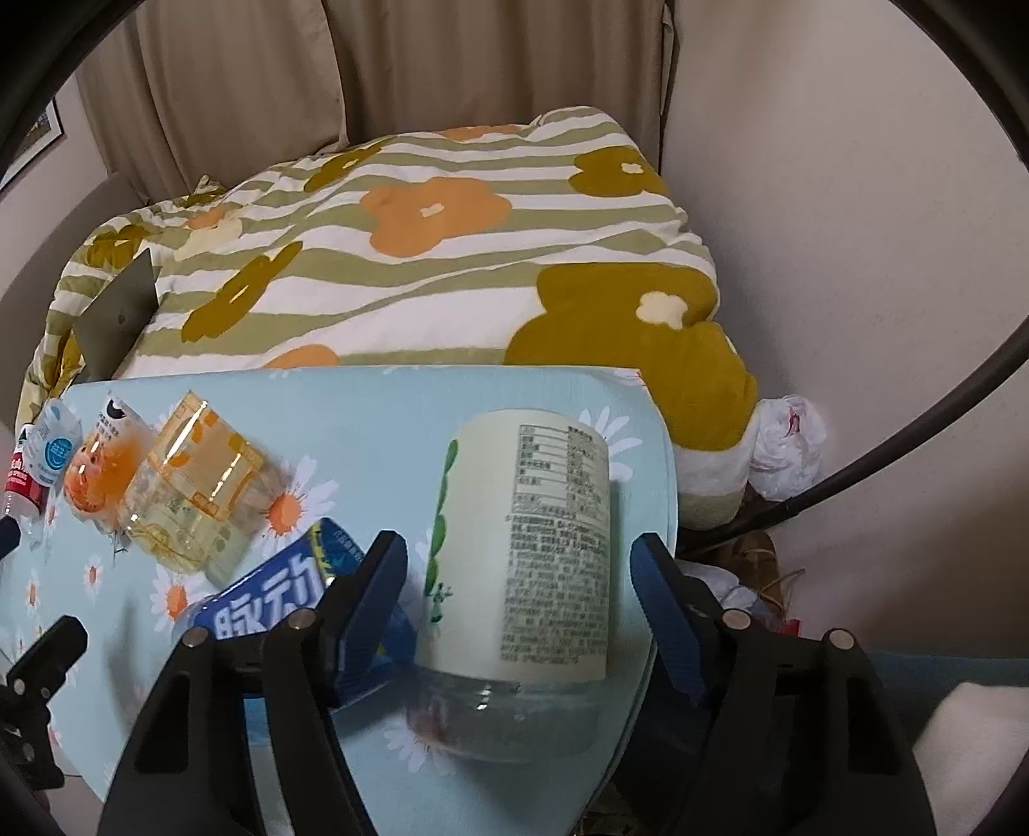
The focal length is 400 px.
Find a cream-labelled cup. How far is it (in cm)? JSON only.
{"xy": [525, 566], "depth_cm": 10.2}
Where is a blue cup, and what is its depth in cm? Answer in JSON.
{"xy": [271, 602], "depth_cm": 9.7}
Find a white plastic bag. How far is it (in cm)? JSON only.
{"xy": [788, 447], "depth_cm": 45.4}
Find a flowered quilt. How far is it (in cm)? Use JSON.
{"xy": [418, 258], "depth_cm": 56.7}
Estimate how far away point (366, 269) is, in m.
0.55
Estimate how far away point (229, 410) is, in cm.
21.2
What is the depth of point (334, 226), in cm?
57.8
